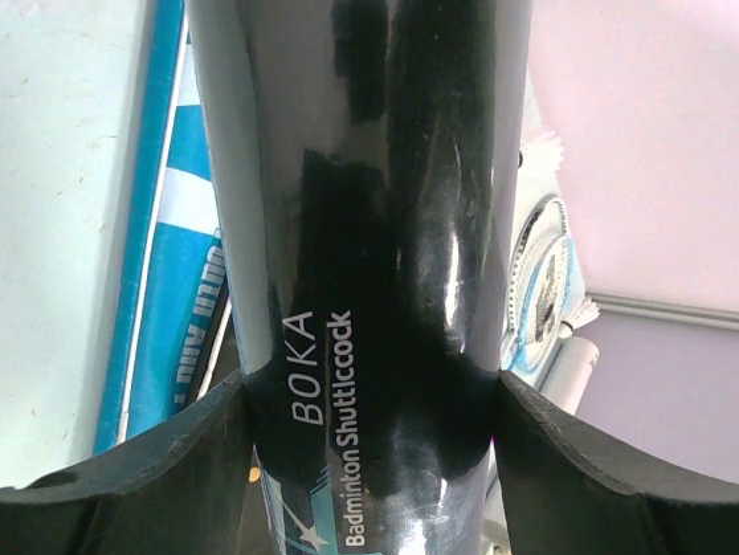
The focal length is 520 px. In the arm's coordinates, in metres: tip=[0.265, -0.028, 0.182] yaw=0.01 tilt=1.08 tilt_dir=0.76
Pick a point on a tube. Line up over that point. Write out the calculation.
Tube: at (380, 265)
Spot straight below the gripper: (91, 311)
Offset right in the image ≈ -0.036 m, after correcting for the viewing angle (in raw pixels, the point is right of the landing spot)
Offset up in the image ≈ 0.040 m
Image right, in the arm's axes = (cos(yaw), sin(yaw)) = (cos(0.01), sin(0.01)) = (1.000, 0.010)
Image up, in the arm's axes = (-sin(yaw), cos(yaw)) = (-0.010, 1.000)
Move = offset right × image right + offset up × image up = -0.036 × (1.000, 0.010) + 0.040 × (-0.010, 1.000) = (-0.036, 0.040) m
Goal = tip + move = (0.265, -0.028) + (-0.036, 0.040) = (0.229, 0.012) m
Distance to move = √((-0.036)² + 0.040²) = 0.054 m
Lined up to begin with (within 0.02 m)? 0.054 ≥ 0.02, so no
